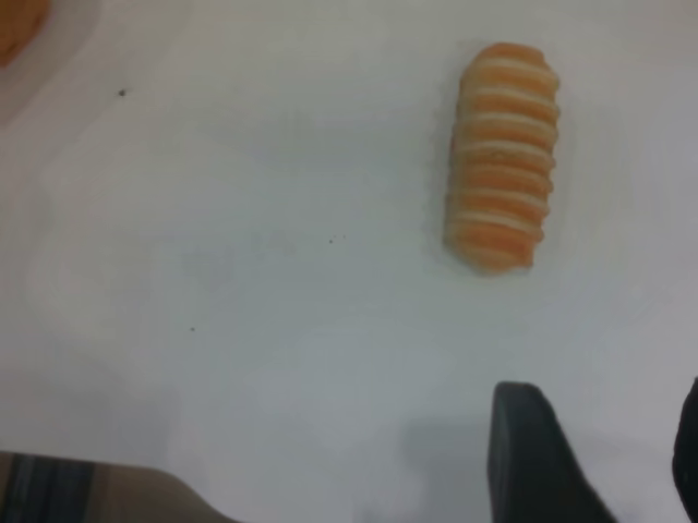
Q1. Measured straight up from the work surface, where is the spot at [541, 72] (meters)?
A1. About 0.033 m

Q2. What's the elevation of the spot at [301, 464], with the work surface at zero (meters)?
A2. About 0.000 m

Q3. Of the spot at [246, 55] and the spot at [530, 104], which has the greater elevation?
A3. The spot at [530, 104]

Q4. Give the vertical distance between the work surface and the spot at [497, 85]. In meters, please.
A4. About 0.038 m

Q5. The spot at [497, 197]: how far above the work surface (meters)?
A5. About 0.042 m

